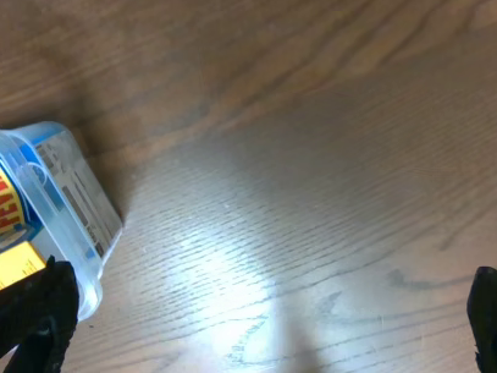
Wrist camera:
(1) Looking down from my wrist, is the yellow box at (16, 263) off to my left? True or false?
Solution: true
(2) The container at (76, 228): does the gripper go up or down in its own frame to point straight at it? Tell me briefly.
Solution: Move the gripper down.
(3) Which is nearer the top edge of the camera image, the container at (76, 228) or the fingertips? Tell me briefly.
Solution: The container at (76, 228) is nearer the top of the camera image than the fingertips.
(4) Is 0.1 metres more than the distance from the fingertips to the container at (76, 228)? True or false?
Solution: false
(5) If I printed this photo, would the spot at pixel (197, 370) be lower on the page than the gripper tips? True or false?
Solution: True.
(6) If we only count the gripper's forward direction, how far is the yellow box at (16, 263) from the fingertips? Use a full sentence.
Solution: The yellow box at (16, 263) lies ahead of the gripper tips, along the gripper axis, by 12.3 centimetres.
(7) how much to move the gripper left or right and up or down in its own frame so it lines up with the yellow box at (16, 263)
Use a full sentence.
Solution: It's 16.2 centimetres left and 9.6 centimetres down in the gripper's frame.
